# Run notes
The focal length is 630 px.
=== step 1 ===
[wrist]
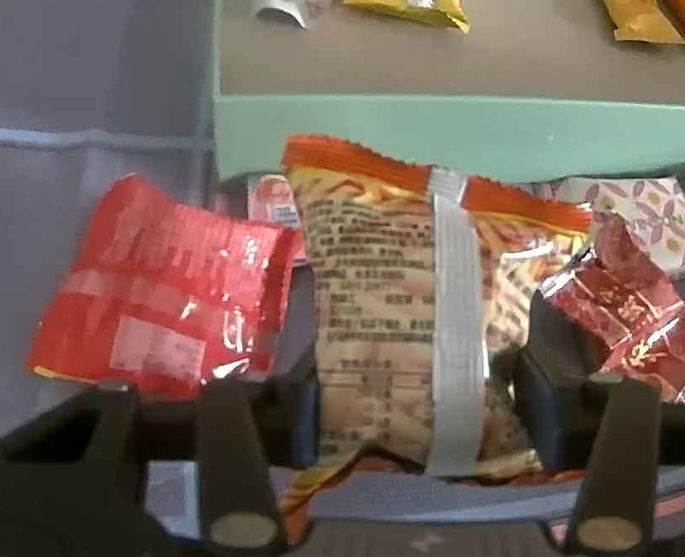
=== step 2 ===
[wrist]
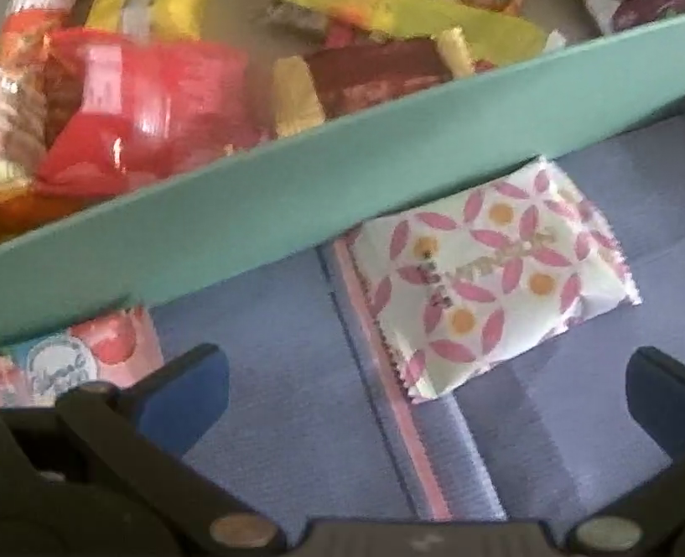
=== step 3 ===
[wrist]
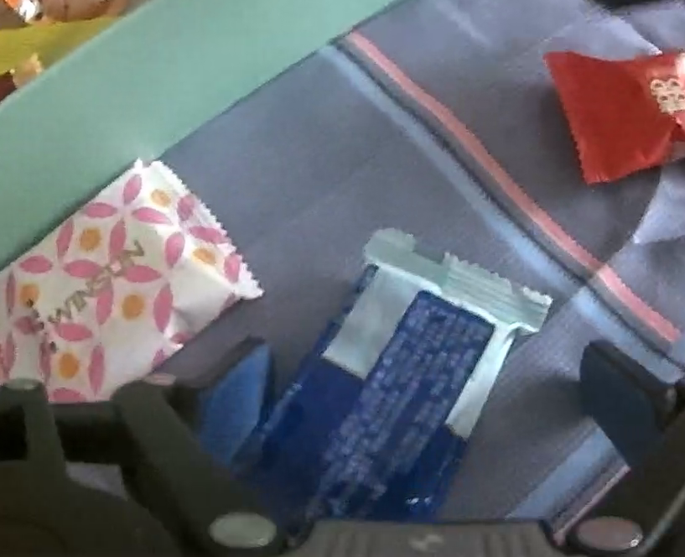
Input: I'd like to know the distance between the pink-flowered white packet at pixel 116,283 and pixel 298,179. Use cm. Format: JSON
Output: {"answer_cm": 6.4}
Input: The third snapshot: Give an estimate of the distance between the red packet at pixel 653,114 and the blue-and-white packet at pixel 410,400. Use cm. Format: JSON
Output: {"answer_cm": 11.6}
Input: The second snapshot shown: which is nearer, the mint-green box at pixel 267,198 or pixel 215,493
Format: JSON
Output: {"answer": "pixel 215,493"}
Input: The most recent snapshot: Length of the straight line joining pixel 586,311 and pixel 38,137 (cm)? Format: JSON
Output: {"answer_cm": 16.1}
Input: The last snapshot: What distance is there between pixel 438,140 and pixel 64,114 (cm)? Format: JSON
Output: {"answer_cm": 11.4}
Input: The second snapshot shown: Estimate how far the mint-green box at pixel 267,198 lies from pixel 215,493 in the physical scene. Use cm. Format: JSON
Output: {"answer_cm": 11.2}
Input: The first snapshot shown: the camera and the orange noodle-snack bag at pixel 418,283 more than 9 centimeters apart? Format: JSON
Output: {"answer": true}
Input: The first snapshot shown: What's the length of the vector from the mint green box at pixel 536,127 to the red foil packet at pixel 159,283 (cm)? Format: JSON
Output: {"answer_cm": 16.2}
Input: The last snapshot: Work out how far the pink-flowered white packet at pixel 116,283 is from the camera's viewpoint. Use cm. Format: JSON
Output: {"answer_cm": 17.1}
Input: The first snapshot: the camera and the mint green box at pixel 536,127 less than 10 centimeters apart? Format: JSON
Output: {"answer": false}
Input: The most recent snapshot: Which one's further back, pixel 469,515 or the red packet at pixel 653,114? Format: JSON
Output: {"answer": "red packet at pixel 653,114"}
